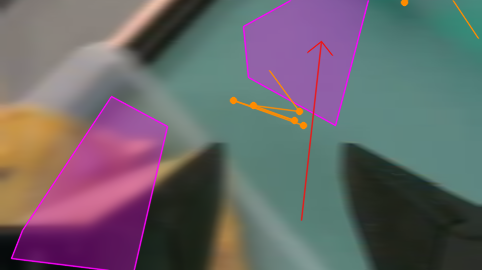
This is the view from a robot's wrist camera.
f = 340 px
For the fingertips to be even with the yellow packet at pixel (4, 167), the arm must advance 37 mm.
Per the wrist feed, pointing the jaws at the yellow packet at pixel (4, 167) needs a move down.
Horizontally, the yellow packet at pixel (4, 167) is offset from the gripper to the left.
